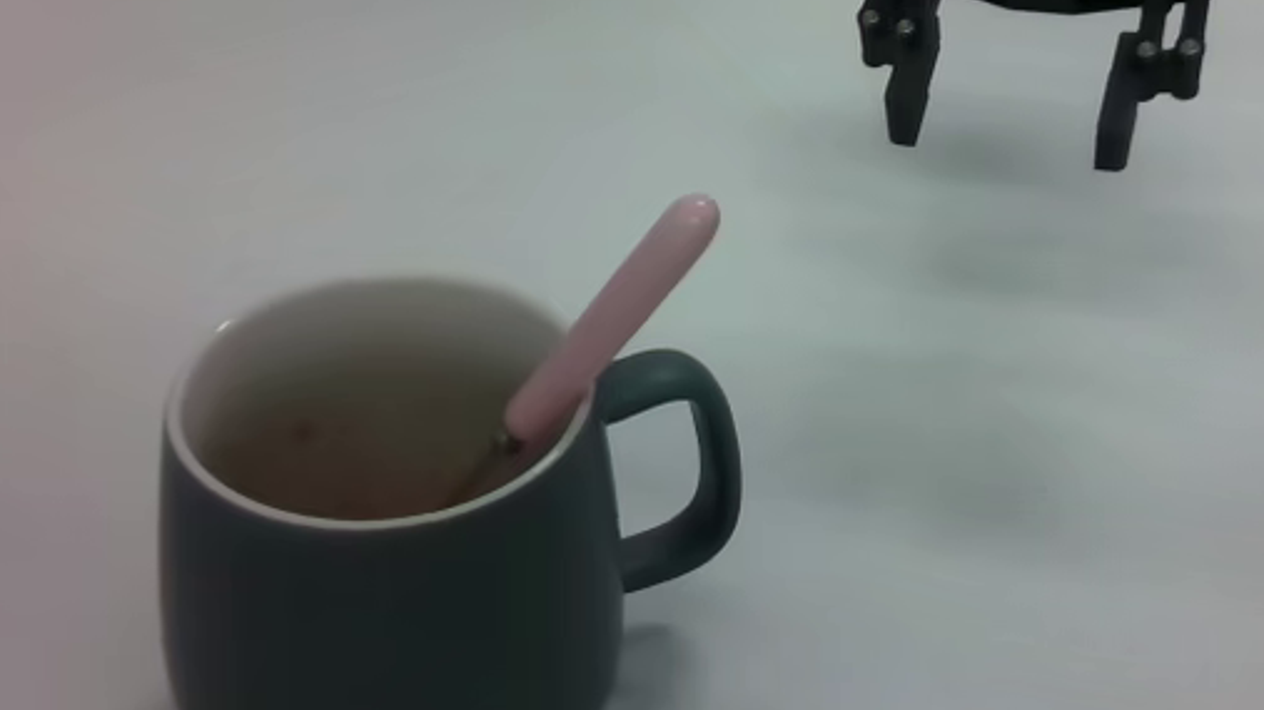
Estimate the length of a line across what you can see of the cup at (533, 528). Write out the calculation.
Actual size ≈ 12.0 cm
Edges: (161, 617), (738, 480)
Apparent size = √((738 − 161)² + (617 − 480)²) = 593 px
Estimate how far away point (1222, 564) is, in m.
0.373
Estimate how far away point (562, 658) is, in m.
0.283
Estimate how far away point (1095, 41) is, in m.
0.630
